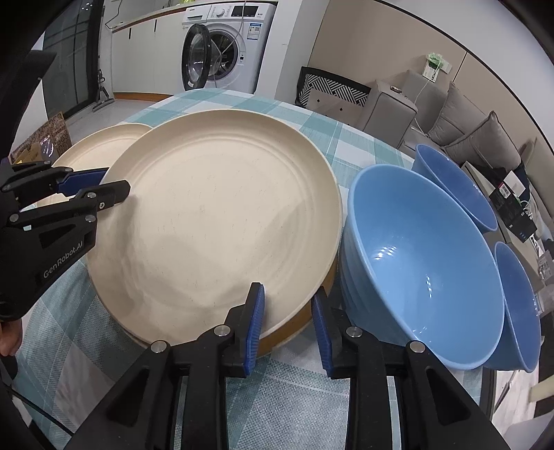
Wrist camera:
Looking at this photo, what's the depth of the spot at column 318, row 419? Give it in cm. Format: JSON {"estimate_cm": 11.0}
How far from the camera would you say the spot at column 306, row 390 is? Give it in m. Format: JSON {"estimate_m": 0.123}
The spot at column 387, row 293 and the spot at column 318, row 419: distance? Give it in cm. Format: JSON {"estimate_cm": 12.4}
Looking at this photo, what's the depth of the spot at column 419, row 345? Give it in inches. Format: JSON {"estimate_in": 2.4}
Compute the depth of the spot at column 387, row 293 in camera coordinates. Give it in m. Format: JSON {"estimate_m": 0.174}
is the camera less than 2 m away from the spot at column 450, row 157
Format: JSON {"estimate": true}
